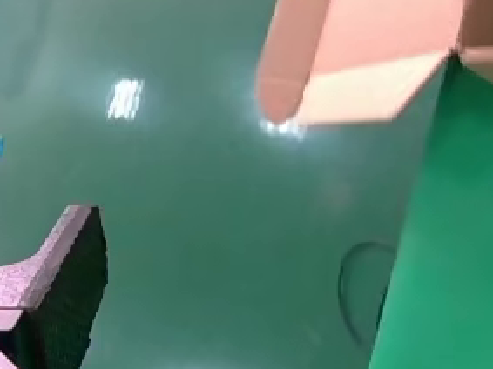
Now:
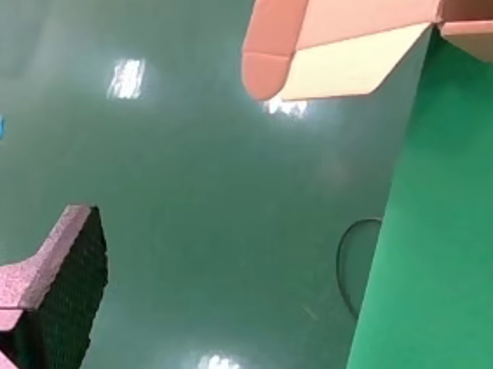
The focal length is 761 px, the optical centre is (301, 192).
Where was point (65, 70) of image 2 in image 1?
[63, 90]
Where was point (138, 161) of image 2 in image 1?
[138, 181]
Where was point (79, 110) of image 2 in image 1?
[78, 130]
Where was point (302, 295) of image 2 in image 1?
[303, 317]
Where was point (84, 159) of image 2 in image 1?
[83, 179]
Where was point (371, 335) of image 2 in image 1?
[388, 361]
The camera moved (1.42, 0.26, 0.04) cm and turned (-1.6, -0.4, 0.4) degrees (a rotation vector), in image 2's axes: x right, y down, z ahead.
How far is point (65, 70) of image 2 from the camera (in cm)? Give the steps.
Match in image 1: (63, 90)
Lens distortion: small
Corrected for the turn = (63, 90) rotated by (1.6, 0.4, -0.4) degrees = (67, 70)
Parallax in x = 67 - 65 = 2 px, too small to triangulate
Depth by eye ≈ 225.8 cm
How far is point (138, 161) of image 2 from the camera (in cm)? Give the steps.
Match in image 1: (138, 181)
Lens distortion: small
Corrected for the turn = (138, 181) rotated by (1.6, 0.4, -0.4) degrees = (143, 161)
Parallax in x = 143 - 138 = 5 px, too small to triangulate
Depth by eye ≈ 191.2 cm
